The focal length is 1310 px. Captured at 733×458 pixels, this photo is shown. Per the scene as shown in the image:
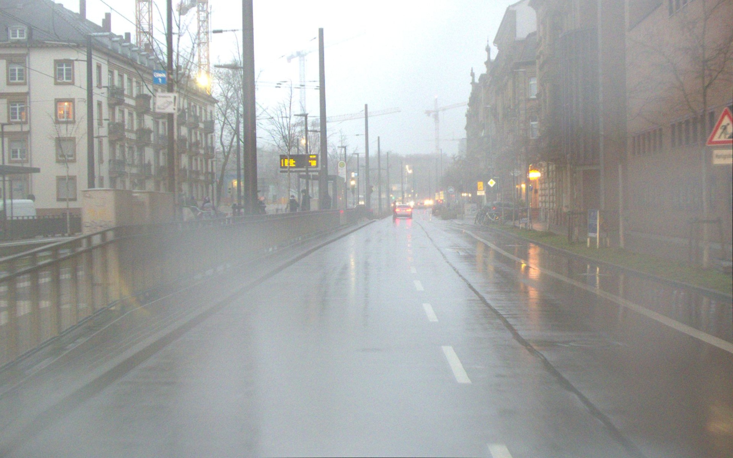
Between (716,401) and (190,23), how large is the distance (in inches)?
498

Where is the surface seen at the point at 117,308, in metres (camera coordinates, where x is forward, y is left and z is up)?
(13.93, 2.62, -0.90)

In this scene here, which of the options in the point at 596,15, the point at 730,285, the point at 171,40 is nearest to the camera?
the point at 171,40

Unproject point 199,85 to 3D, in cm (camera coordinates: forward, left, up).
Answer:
(1970, 247, 208)

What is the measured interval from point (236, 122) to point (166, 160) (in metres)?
1.20

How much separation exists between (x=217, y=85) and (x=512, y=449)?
1217 cm

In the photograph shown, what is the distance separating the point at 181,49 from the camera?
19.6 metres

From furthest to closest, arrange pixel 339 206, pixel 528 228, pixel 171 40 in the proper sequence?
pixel 528 228 > pixel 339 206 > pixel 171 40

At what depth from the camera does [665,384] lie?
26.0m

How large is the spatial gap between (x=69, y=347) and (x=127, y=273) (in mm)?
2858

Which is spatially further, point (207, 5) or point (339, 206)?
point (339, 206)

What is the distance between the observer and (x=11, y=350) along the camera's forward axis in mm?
10131

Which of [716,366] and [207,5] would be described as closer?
[207,5]

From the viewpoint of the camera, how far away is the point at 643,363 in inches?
1031

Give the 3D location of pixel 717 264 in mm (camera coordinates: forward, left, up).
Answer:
(27192, -7353, -831)

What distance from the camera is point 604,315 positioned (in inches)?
1040

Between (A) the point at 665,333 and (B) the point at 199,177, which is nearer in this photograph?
(B) the point at 199,177

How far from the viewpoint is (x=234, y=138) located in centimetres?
1990

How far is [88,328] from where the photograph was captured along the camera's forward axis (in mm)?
12631

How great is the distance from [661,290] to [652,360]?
4.60ft

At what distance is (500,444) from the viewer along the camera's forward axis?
28.5 feet

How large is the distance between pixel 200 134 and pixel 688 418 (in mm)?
12080

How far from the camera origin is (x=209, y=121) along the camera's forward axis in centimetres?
1970
